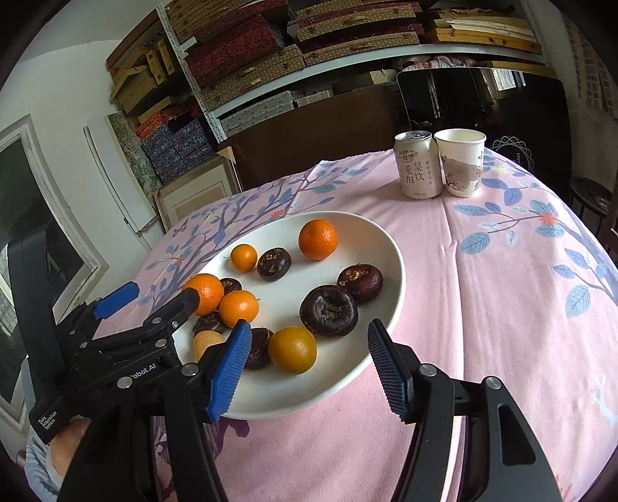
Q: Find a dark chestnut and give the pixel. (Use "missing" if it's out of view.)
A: column 328, row 311
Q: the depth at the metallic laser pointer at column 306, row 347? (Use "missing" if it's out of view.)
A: missing
